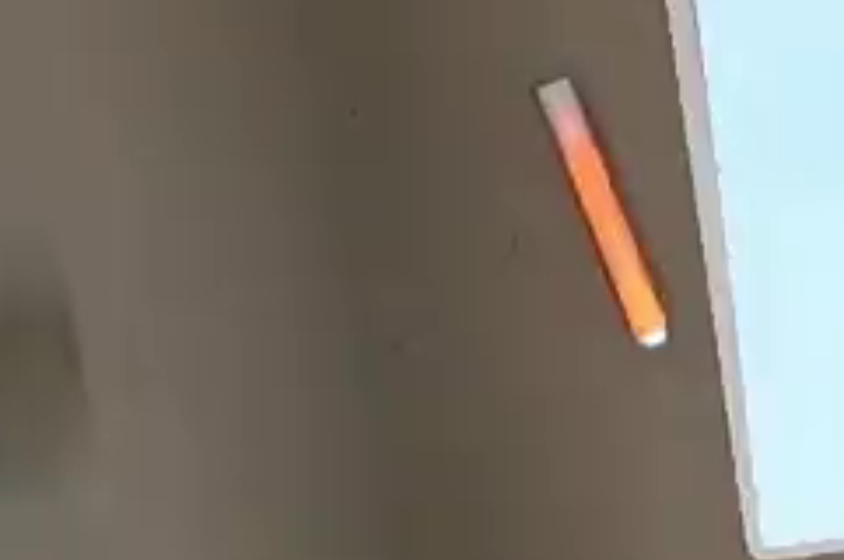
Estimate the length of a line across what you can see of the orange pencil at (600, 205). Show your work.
Actual size ≈ 13.4 cm
Edges: (551, 80), (656, 344)
Size in the image = √((656 − 551)² + (344 − 80)²) = 284 px
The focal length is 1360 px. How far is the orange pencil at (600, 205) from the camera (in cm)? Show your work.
Depth = focal length × actual size ÷ size in the image = 1360 × 13.4 ÷ 284 = 64.2 cm
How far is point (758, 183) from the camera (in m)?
0.64
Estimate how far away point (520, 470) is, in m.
0.65
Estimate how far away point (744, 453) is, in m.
0.65
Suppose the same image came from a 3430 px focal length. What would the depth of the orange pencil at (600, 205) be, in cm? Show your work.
Depth = focal length × actual size ÷ size in the image = 3430 × 13.4 ÷ 284 = 161.8 cm
